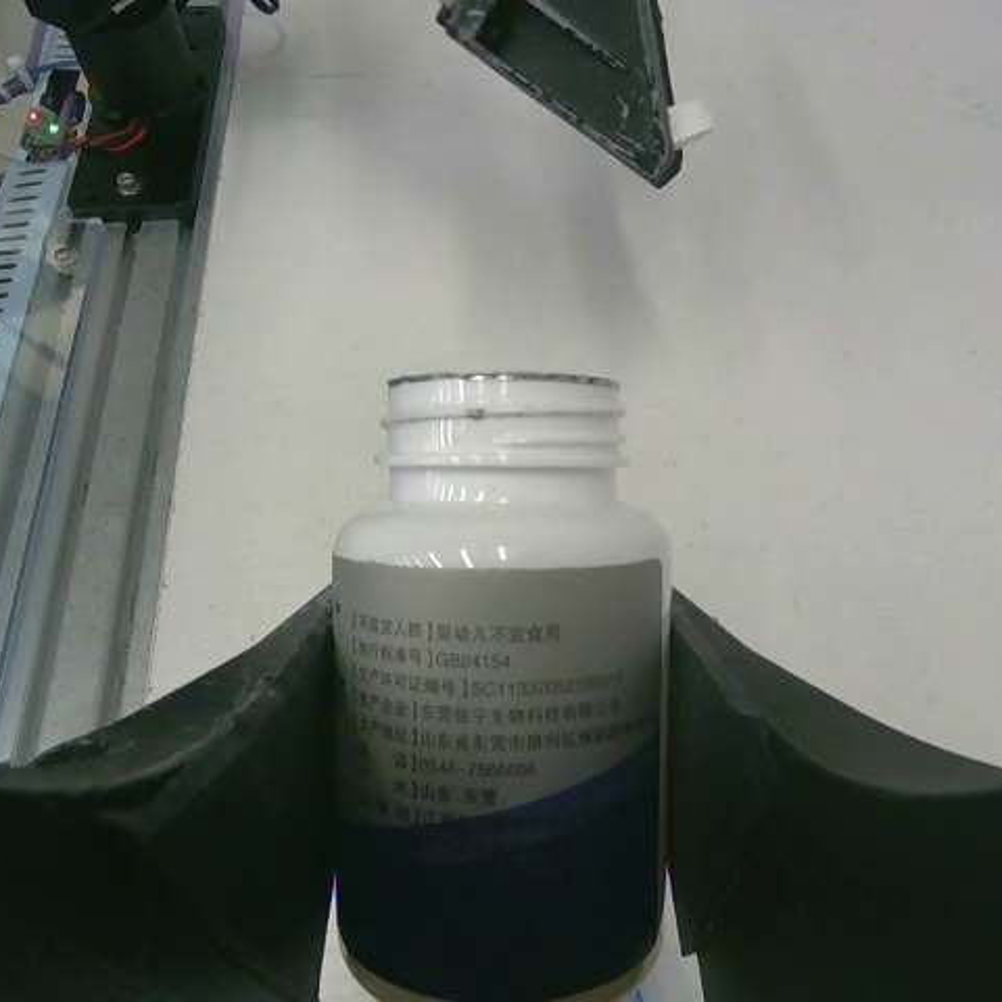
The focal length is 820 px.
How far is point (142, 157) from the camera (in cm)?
46.7
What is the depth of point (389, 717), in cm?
10.3
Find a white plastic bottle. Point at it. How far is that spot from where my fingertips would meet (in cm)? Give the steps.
Where the fingertips would meet: at (504, 603), depth ≈ 14.9 cm
White plastic bottle: at (506, 595), depth ≈ 9.8 cm
Forward = object depth - fingertip depth = 9.8 - 14.9 = -5.1 cm
Right of the fingertips ≈ 0.1 cm
Down from the fingertips ≈ -0.7 cm
Straight-line distance = √(forward² + right² + down²) = √((-5.1)² + 0.1² + (-0.7)²) = 5.1 cm
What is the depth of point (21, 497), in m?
0.366
